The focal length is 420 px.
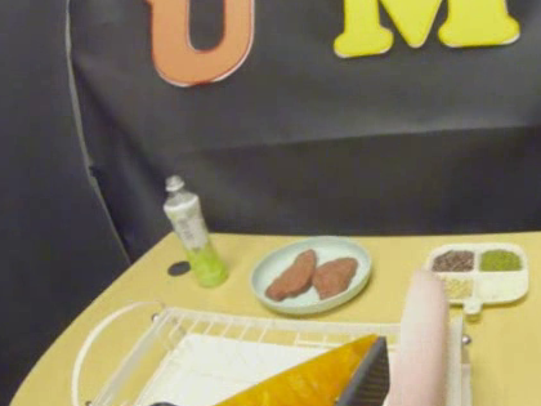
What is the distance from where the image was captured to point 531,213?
0.699 m

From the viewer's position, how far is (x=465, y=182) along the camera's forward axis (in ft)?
2.407

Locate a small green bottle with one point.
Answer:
(195, 232)

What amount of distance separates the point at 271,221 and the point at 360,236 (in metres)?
0.209

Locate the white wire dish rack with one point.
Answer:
(138, 348)

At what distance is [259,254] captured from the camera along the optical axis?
84.6 centimetres

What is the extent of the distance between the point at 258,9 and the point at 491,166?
0.604 m

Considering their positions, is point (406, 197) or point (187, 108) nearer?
point (406, 197)

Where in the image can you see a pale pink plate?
[416,374]

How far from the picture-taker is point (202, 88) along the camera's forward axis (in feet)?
2.940

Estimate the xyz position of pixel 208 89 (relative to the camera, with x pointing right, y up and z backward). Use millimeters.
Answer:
(-159, 269, -891)

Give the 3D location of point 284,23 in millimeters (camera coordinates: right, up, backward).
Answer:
(-8, 393, -766)

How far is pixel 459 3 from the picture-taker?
607 millimetres

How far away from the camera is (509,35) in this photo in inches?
23.19

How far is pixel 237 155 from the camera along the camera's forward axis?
3.023 feet

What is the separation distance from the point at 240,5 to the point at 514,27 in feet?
1.835

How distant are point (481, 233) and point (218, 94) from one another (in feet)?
2.158

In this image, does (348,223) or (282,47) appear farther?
(348,223)

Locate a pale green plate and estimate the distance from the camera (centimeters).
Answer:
[312,275], 67.6 centimeters

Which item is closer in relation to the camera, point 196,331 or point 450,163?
point 196,331

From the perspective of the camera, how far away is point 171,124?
38.04 inches
